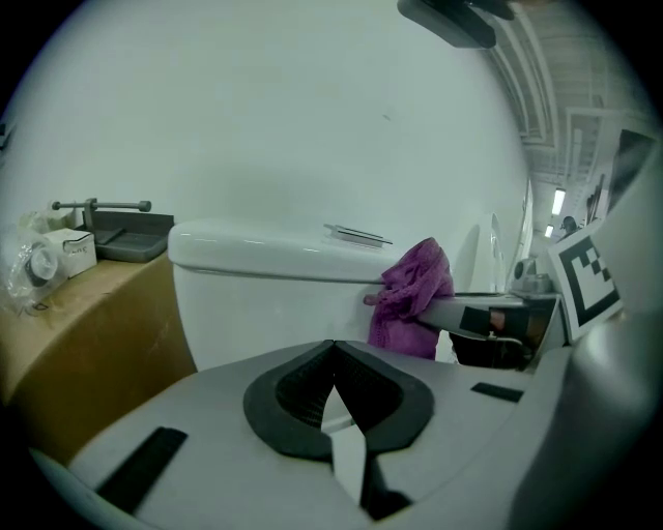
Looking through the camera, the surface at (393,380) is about 56 millimeters away.
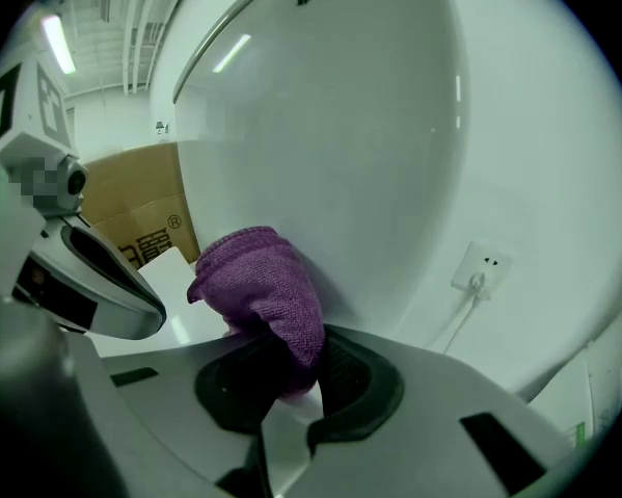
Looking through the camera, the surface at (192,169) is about 169 millimeters away.
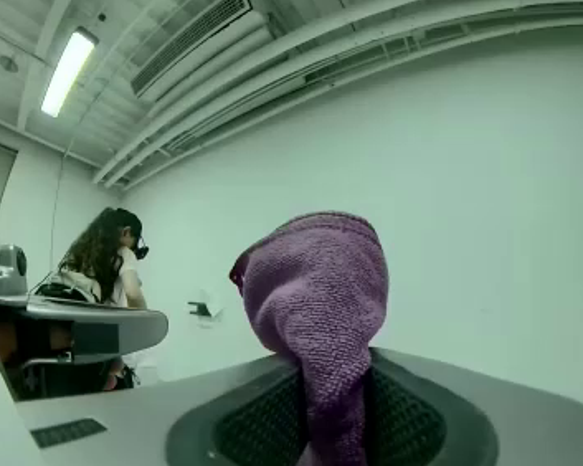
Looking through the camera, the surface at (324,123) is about 1645 millimeters away.
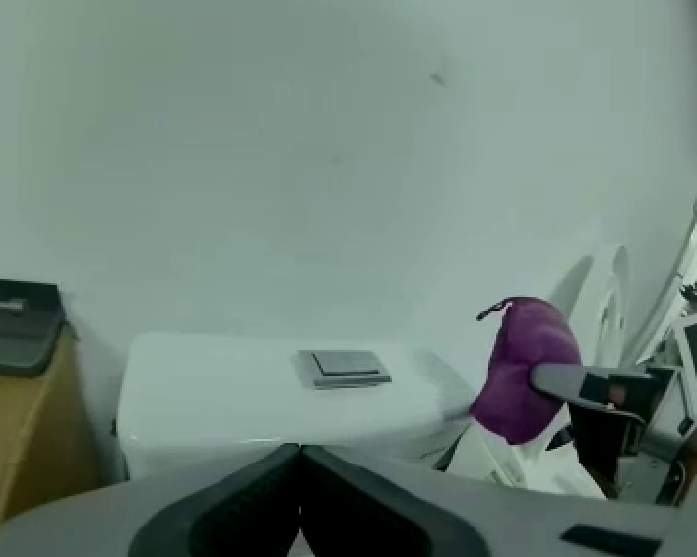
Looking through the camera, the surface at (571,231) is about 653 millimeters away.
